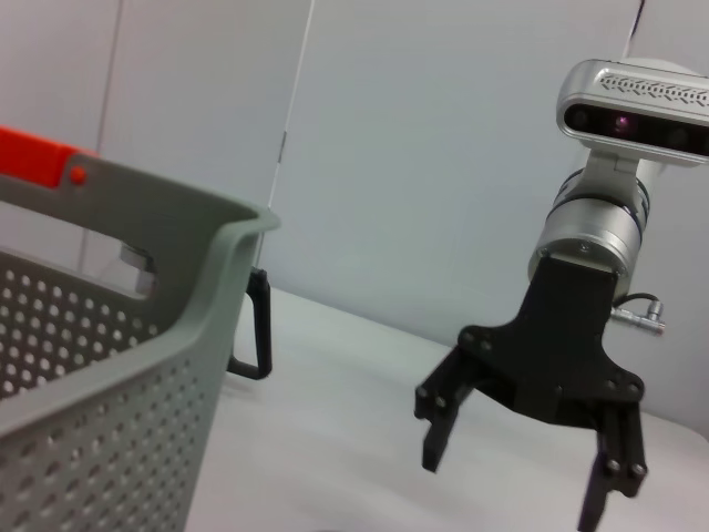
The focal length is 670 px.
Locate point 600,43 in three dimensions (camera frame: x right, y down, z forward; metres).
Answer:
(0.292, -0.261, 0.785)

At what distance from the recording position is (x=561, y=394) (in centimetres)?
35.3

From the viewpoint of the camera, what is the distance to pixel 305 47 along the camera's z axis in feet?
2.897

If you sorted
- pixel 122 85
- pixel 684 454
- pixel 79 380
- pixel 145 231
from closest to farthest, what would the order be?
pixel 79 380 → pixel 145 231 → pixel 122 85 → pixel 684 454

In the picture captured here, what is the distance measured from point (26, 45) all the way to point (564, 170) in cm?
59.3

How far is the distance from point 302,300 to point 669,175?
47.1 centimetres

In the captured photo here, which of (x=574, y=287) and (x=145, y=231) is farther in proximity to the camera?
(x=574, y=287)

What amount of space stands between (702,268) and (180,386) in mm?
715

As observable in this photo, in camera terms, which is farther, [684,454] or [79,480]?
[684,454]

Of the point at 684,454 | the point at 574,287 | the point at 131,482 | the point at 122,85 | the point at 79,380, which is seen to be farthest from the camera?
the point at 684,454

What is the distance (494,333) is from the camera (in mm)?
383

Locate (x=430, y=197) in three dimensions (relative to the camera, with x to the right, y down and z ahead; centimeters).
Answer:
(10.7, -9.3, 86.4)

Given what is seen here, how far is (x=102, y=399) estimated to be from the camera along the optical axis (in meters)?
0.198

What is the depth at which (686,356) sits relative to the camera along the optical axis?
2.634 feet

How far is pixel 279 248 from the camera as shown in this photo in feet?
3.072

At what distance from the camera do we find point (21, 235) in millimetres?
508

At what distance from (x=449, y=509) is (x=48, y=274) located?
1.003 ft

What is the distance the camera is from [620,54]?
30.65 inches

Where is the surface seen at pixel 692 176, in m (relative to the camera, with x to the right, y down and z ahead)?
(0.393, -0.107, 0.775)

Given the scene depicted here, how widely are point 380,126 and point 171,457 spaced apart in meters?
0.668

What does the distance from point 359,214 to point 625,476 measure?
606mm

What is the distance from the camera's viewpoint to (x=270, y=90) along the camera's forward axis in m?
0.869

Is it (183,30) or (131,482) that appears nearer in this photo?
(131,482)
